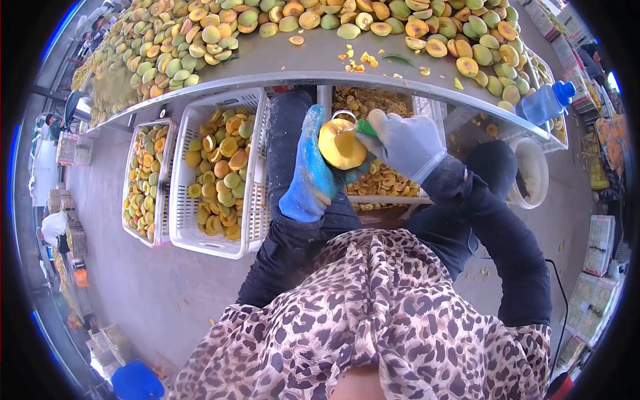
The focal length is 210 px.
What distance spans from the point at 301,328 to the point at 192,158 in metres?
0.711

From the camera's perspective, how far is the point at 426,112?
52.3 centimetres

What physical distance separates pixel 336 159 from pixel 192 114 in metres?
0.670

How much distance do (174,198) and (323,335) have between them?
0.691m

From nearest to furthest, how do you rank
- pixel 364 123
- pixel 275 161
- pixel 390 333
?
pixel 390 333 < pixel 364 123 < pixel 275 161

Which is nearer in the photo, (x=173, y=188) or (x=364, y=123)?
(x=364, y=123)

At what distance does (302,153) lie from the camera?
254 millimetres

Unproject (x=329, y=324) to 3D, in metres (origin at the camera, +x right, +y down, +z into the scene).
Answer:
(0.004, 0.114, 0.158)

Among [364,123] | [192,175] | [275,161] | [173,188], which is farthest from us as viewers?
[192,175]

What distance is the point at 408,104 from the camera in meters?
0.684

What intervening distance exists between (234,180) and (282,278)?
414mm

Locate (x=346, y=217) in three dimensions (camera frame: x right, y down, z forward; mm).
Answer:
(43, 41, 412)

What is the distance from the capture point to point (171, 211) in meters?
0.570

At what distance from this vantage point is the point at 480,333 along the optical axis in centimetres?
12.7

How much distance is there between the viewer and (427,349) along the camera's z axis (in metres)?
0.121

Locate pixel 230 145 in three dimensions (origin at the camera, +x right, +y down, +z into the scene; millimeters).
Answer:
(-298, -164, 584)

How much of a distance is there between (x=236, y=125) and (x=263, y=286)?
0.547 m

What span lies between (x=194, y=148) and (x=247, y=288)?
0.582 meters

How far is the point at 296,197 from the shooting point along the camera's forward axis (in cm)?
26.5

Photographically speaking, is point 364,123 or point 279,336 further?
point 364,123

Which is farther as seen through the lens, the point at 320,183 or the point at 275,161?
the point at 275,161

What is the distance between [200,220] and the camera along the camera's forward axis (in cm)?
70.4

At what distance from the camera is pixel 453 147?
28.40 inches
